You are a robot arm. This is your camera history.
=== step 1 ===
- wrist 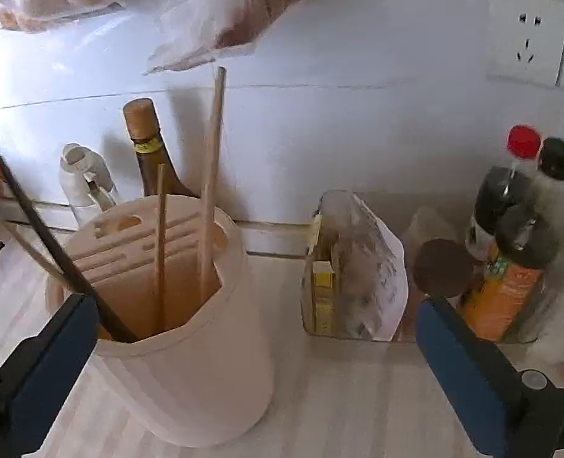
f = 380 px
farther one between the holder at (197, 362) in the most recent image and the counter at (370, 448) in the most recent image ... counter
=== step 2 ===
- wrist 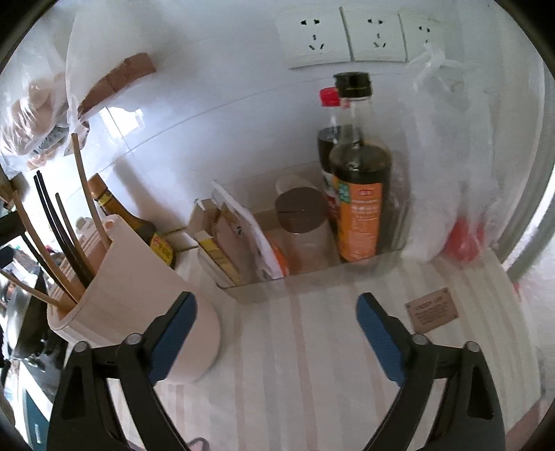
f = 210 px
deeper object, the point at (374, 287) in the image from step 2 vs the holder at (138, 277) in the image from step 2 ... point at (374, 287) in the image from step 2
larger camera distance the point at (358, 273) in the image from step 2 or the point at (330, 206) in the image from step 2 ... point at (358, 273) in the image from step 2
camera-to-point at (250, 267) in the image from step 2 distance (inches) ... 11.6
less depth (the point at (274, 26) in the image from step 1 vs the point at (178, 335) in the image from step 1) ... point at (178, 335) in the image from step 1
